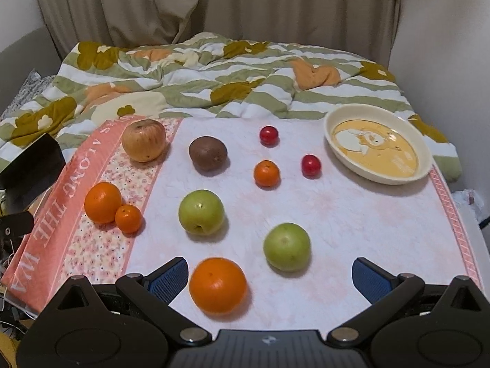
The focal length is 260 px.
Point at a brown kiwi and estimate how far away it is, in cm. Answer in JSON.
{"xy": [207, 153], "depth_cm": 35.1}
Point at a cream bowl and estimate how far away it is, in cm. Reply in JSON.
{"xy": [378, 117], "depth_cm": 45.7}
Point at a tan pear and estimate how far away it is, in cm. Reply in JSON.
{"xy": [143, 140], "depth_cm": 34.3}
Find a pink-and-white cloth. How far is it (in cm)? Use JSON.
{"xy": [350, 211], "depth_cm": 34.1}
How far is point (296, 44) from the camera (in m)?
1.221
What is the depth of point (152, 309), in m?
0.067
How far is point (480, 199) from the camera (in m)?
0.667
